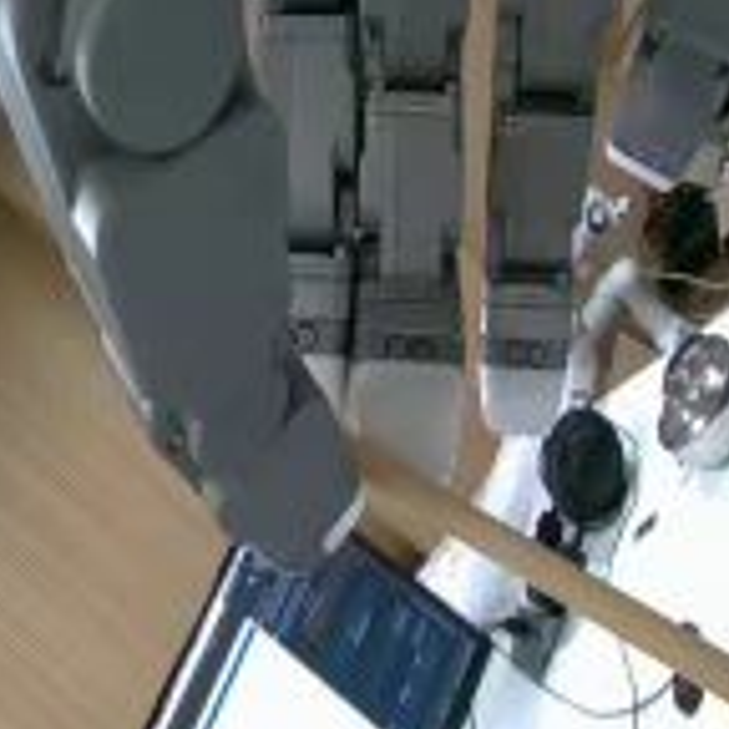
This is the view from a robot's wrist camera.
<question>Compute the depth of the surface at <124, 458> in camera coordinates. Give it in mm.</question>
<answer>2580 millimetres</answer>
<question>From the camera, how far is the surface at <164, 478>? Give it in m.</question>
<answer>2.59 metres</answer>
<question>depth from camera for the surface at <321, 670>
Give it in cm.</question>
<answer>87 centimetres</answer>
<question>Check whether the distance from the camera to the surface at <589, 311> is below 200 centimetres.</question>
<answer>no</answer>
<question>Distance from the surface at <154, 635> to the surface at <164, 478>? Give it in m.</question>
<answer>0.41 metres</answer>
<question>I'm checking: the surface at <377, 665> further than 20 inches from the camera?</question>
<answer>yes</answer>
